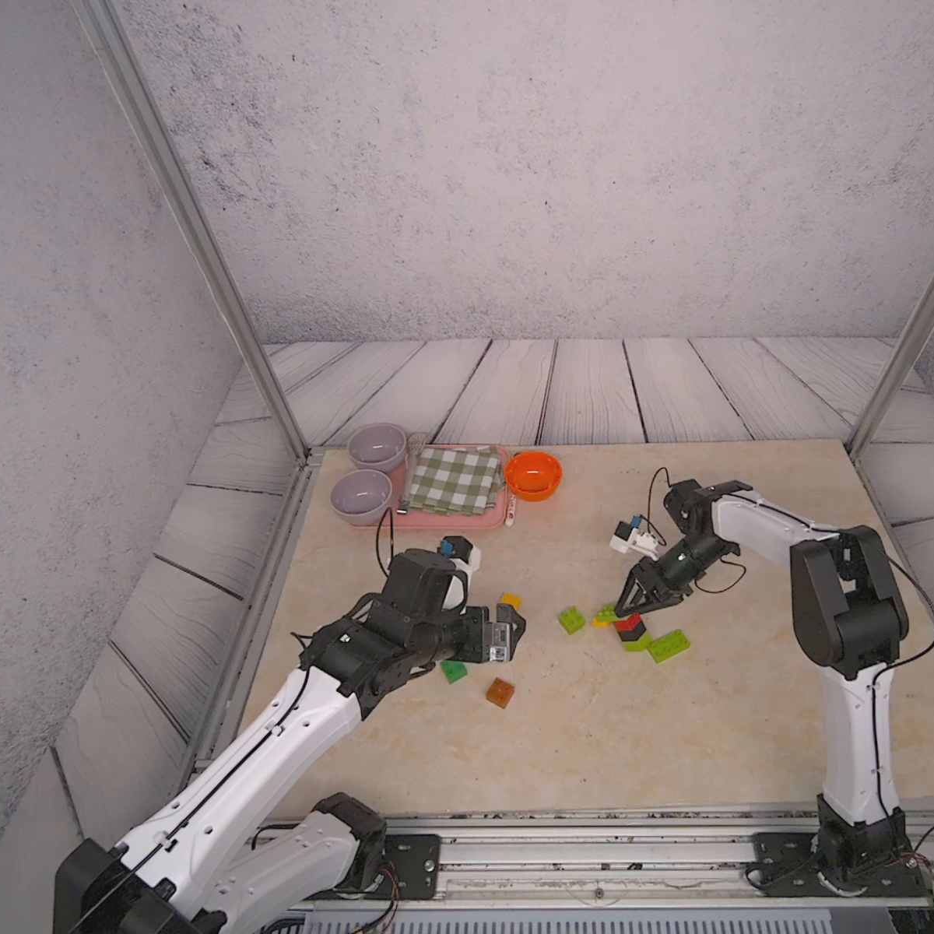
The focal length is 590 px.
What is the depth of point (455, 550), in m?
0.71
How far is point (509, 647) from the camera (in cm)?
68.4
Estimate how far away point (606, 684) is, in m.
0.91
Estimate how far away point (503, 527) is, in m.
1.10
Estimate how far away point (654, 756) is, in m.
0.84
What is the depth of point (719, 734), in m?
0.86
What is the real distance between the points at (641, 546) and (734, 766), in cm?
33.6
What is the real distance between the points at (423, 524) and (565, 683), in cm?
40.8
